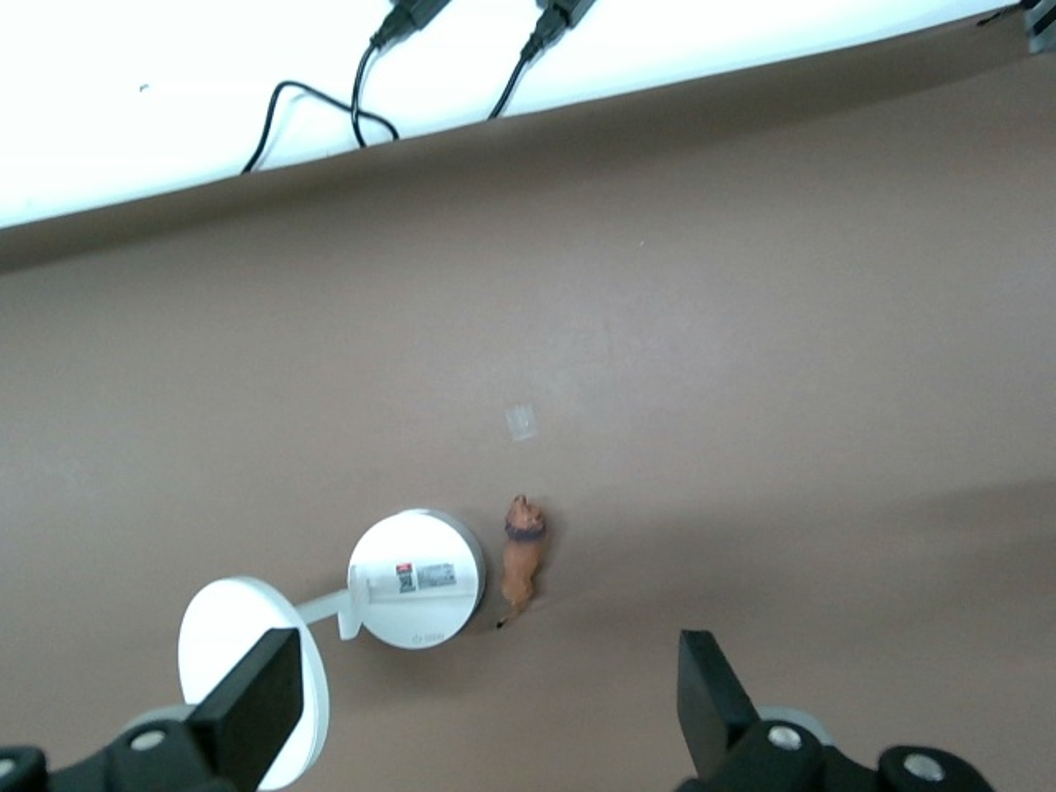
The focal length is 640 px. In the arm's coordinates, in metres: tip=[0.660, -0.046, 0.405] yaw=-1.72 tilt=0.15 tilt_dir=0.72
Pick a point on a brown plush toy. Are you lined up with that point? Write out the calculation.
Brown plush toy: pixel (525, 527)
Going straight down, the gripper lands at: (577, 476)
Error right in the image ≈ -0.039 m
Error up in the image ≈ -0.032 m
Image right, in the arm's axes = (cos(yaw), sin(yaw)) = (cos(-1.72), sin(-1.72)) = (-0.149, -0.989)
Image up, in the arm's axes = (-sin(yaw), cos(yaw)) = (0.989, -0.149)
Move = error right × image right + error up × image up = -0.039 × (-0.149, -0.989) + (-0.032) × (0.989, -0.149) = (-0.026, 0.043) m
Target = tip + move = (0.660, -0.046) + (-0.026, 0.043) = (0.634, -0.003) m
Distance to move = √((-0.026)² + 0.043²) = 0.050 m
Lined up (within 0.02 m)? 0.050 ≥ 0.02, so no
